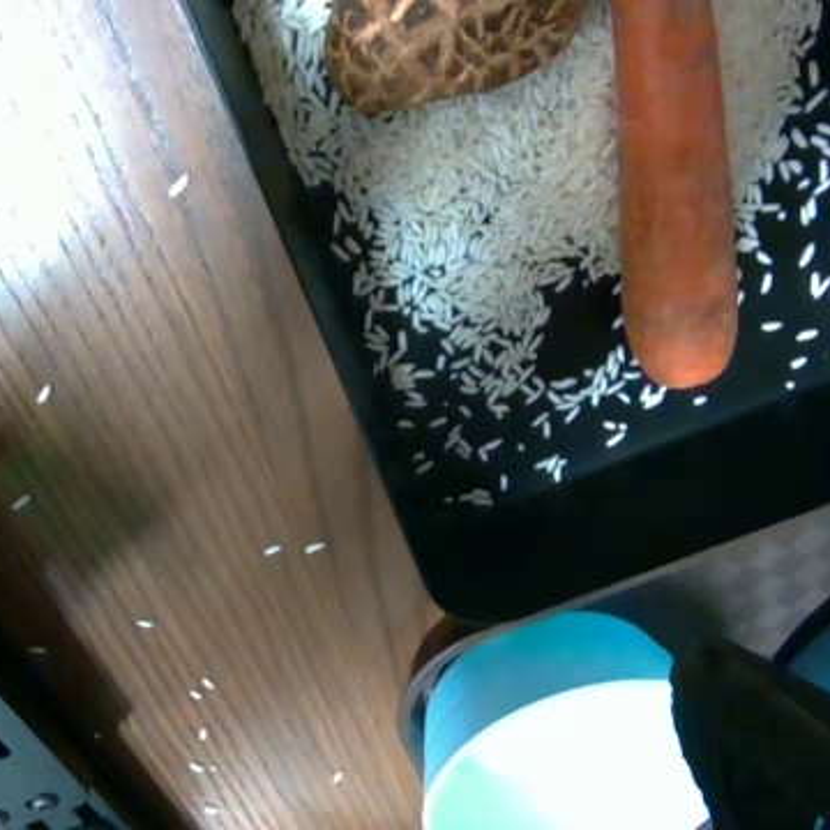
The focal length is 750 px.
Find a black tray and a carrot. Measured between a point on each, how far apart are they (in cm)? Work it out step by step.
Black tray: pixel (727, 464), depth: about 24.2 cm
Carrot: pixel (676, 217), depth: about 18.1 cm
Offset in the image plane: about 7.9 cm
Depth offset = 24.2 - 18.1 = 6.1 cm
Distance = sqrt(offset in the image plane^2 + depth offset^2) = sqrt(7.9^2 + 6.1^2) = 10.0 cm
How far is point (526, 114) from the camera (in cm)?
18.8
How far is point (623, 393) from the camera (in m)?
0.24
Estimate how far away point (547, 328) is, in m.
0.22
